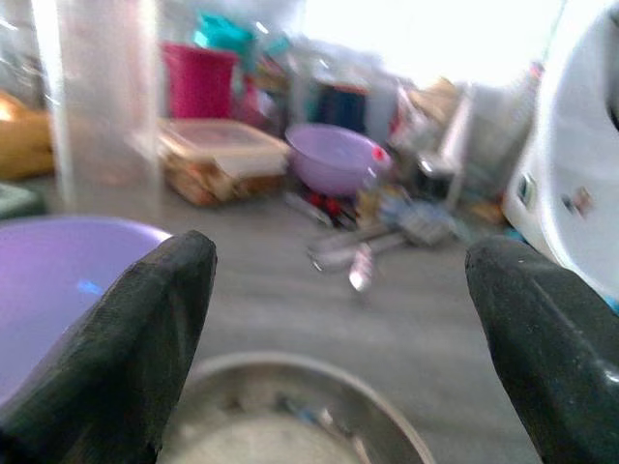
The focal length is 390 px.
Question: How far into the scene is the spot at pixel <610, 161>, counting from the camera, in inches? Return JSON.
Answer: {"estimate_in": 14.7}

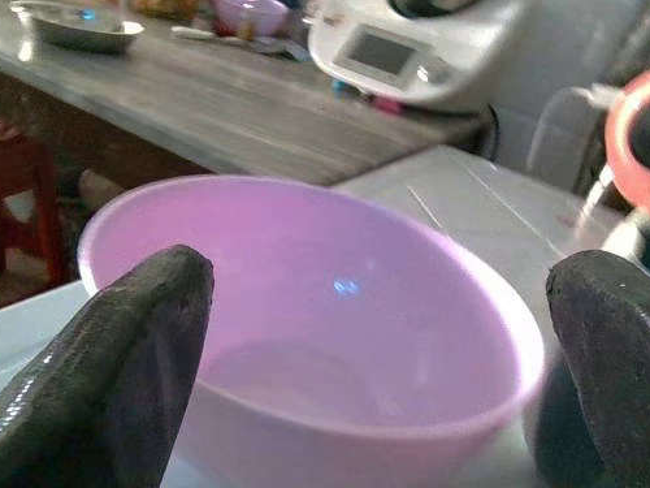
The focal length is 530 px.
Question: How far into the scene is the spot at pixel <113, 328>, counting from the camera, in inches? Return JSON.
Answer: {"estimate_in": 2.7}

